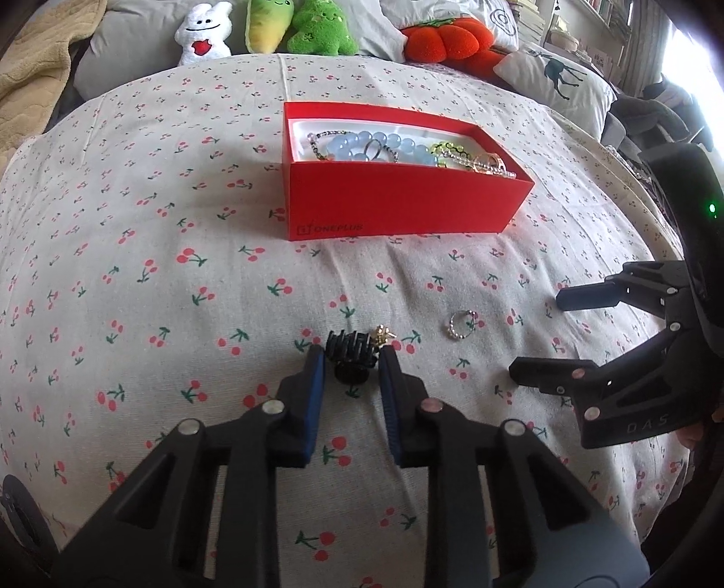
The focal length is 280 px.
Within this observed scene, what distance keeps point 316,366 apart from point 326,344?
0.020 metres

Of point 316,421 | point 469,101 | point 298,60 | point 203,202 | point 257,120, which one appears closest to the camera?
point 316,421

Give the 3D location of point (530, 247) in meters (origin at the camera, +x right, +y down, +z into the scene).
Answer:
(0.151, -0.031, 0.197)

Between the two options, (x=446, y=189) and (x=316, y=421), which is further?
(x=446, y=189)

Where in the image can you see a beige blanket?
[27,91]

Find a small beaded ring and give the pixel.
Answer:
(461, 324)

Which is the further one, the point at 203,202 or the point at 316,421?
the point at 203,202

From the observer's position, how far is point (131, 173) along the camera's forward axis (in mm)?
183

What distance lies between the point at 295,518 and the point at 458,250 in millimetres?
180

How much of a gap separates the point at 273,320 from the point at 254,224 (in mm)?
70

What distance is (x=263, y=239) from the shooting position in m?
0.159

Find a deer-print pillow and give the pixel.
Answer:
(556, 76)

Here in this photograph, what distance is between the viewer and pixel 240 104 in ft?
0.890

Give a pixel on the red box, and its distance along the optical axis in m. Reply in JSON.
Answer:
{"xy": [402, 203], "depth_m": 0.162}

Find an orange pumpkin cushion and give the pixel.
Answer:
(447,43)

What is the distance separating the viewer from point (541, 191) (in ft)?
0.882

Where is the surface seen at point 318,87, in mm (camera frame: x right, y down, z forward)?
(-42, -265, 305)

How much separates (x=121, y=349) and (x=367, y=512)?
0.137m

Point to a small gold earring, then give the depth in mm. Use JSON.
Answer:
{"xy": [383, 336], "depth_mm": 136}

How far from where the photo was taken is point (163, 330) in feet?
0.377

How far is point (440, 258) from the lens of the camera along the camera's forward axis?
174mm

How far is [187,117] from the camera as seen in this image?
0.247m

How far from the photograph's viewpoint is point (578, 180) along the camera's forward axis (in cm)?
33.0
